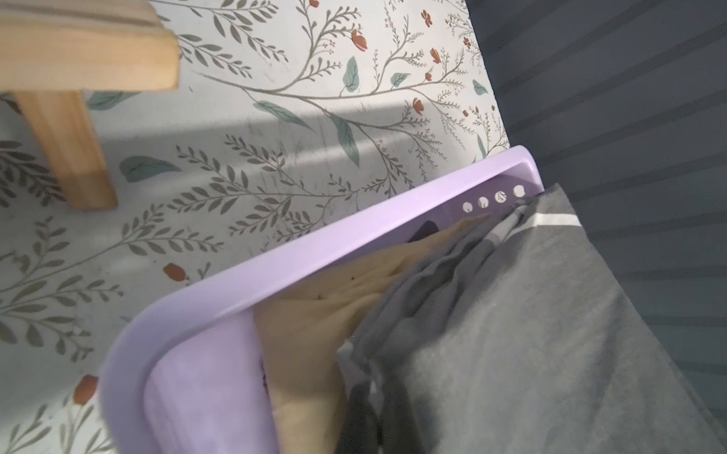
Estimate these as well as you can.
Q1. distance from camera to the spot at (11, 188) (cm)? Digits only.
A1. 12.1

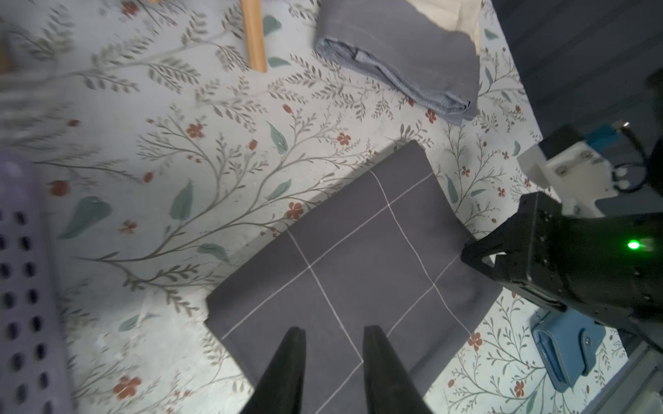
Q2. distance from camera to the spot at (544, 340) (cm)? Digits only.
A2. 27.2

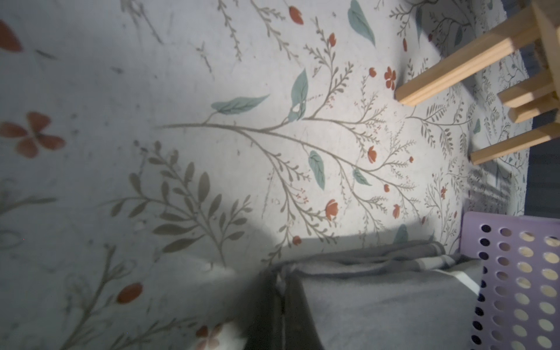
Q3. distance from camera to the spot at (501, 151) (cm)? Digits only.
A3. 22.2

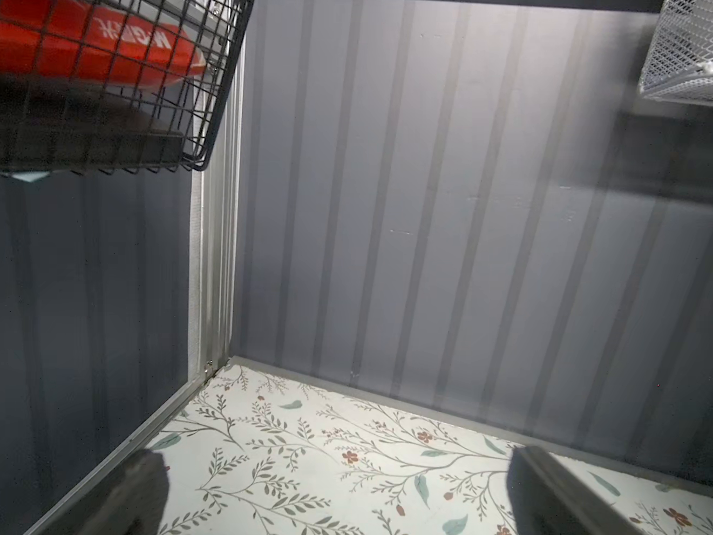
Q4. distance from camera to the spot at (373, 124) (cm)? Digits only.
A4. 42.3

